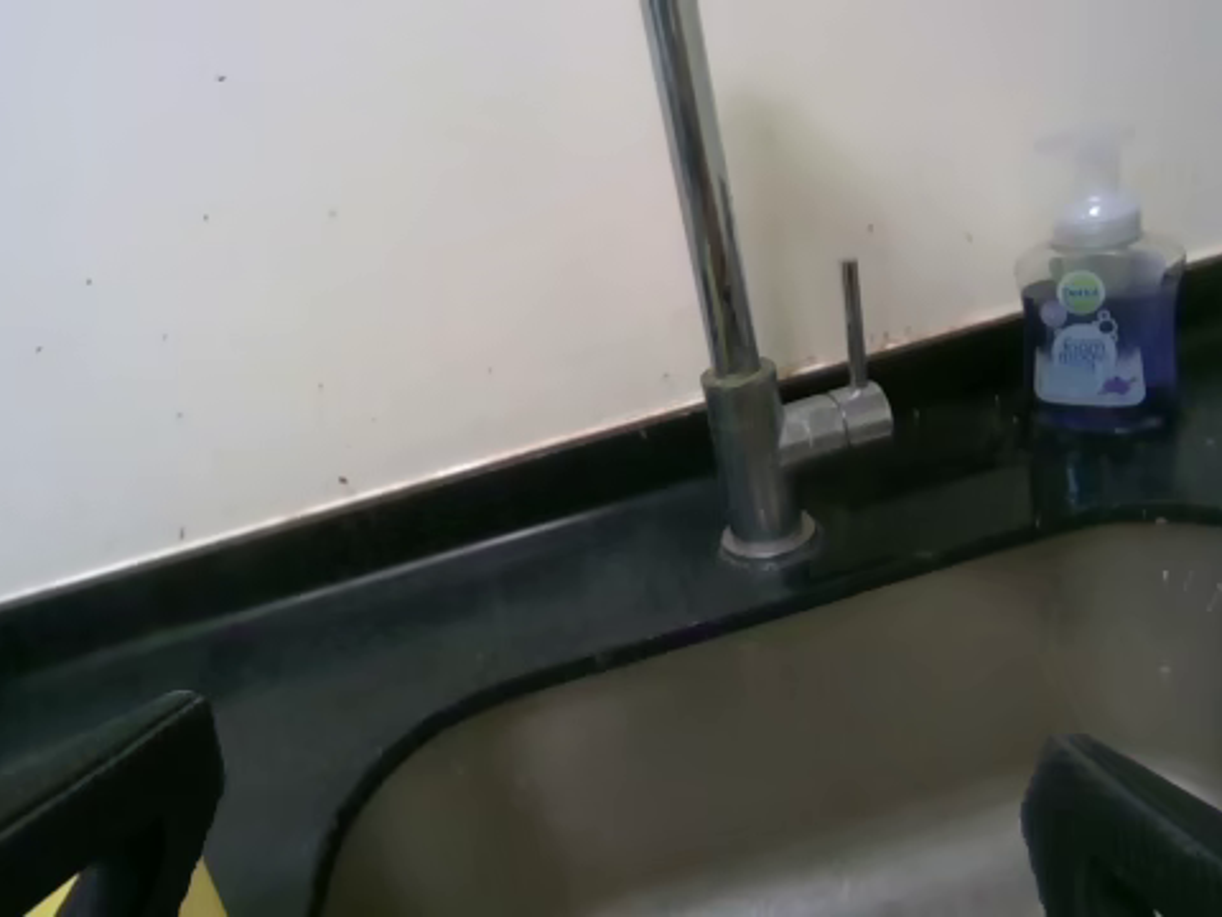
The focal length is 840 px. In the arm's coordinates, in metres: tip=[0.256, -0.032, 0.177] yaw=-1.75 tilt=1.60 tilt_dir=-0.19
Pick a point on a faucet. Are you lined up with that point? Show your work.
Faucet: pixel (770, 436)
Where the gripper would land if lowered vertically: below the picture
Offset right in the picture ≈ 0.040 m
Offset up in the picture ≈ 0.313 m
Picture right, in the arm's axes = (cos(yaw), sin(yaw)) = (cos(-1.75), sin(-1.75)) = (-0.178, -0.984)
Picture up, in the arm's axes = (-sin(yaw), cos(yaw)) = (0.984, -0.178)
Move = offset right × picture right + offset up × picture up = 0.040 × (-0.178, -0.984) + 0.313 × (0.984, -0.178) = (0.301, -0.095) m
Target = tip + move = (0.256, -0.032) + (0.301, -0.095) = (0.557, -0.127) m
Distance to move = √(0.301² + (-0.095)²) = 0.316 m
Lined up (within 0.02 m)? 0.316 ≥ 0.02, so no
